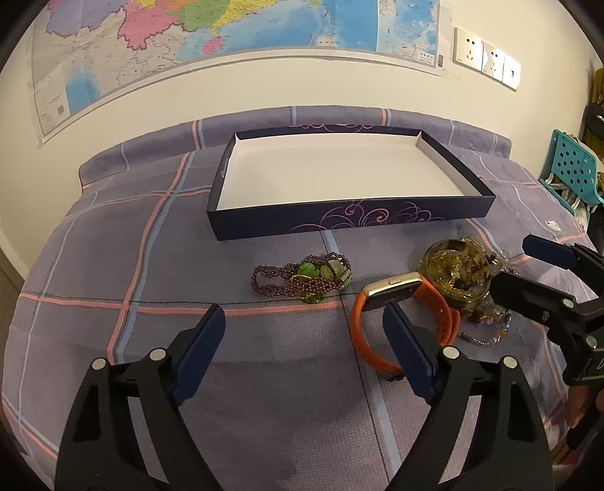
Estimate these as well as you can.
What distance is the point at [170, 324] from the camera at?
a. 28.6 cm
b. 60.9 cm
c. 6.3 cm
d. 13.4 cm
d. 13.4 cm
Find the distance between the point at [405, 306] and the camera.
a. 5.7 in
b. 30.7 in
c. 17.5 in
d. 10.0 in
a. 5.7 in
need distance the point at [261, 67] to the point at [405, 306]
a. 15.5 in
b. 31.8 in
a. 15.5 in
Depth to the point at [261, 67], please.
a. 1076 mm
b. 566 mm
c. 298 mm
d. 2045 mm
c. 298 mm
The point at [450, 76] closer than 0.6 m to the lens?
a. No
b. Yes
b. Yes
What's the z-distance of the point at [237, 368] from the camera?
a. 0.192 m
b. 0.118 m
b. 0.118 m
